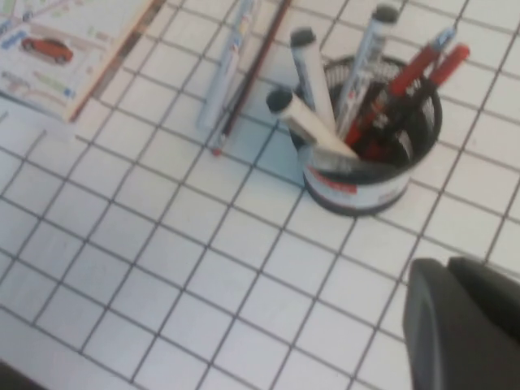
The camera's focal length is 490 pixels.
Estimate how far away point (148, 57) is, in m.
0.46
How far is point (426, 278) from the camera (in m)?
0.10
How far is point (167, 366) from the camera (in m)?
0.37
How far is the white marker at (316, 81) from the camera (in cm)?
28.3
